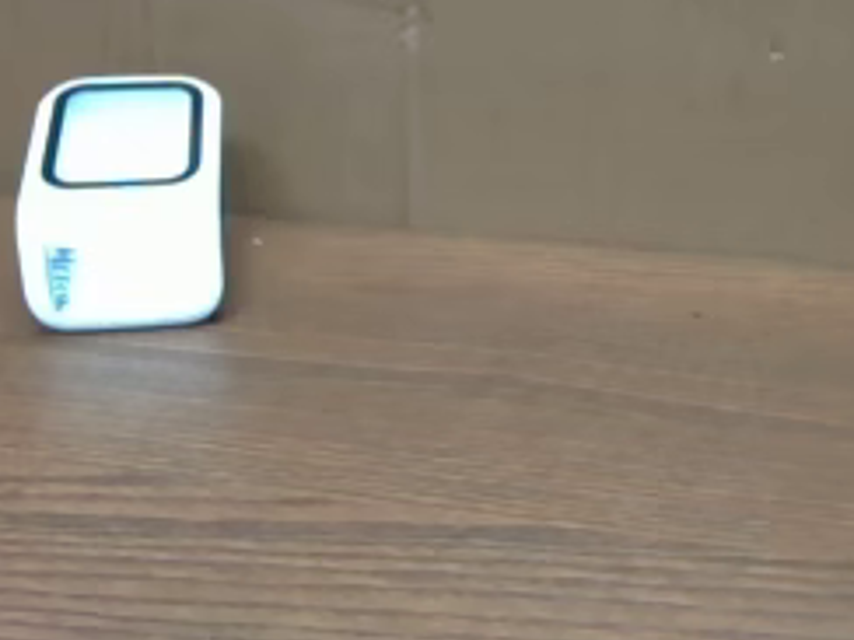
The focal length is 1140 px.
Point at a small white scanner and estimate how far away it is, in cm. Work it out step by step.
Location: (120, 267)
Edge pixels: (19, 204), (218, 204)
Apparent size = 218 - 19 = 199 px
True size ≈ 8.8 cm
Depth = focal length × true size / apparent size = 1140 × 8.8 / 199 = 50.4 cm
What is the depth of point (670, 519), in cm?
41.6
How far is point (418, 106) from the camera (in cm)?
62.5
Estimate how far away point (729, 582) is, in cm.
38.5
